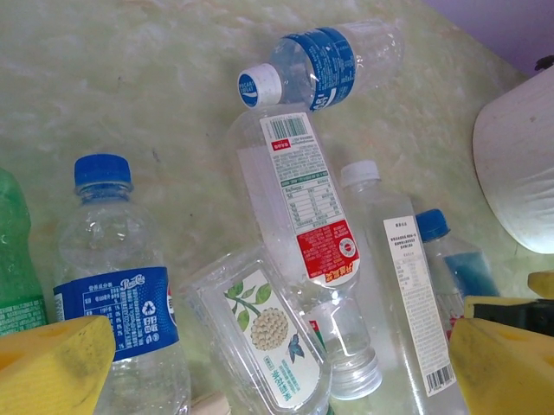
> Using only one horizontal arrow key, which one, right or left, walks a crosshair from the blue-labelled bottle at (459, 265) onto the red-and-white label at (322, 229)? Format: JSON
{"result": "left"}
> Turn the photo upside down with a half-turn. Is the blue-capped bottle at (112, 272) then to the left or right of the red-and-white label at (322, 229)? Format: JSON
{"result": "right"}
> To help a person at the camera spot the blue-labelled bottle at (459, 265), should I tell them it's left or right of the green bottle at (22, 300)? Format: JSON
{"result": "right"}
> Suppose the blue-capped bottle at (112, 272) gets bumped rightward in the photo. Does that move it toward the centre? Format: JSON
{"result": "yes"}
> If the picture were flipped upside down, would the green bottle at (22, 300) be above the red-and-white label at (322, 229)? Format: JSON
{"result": "yes"}
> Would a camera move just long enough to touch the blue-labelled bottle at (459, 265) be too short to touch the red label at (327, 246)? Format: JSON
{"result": "no"}
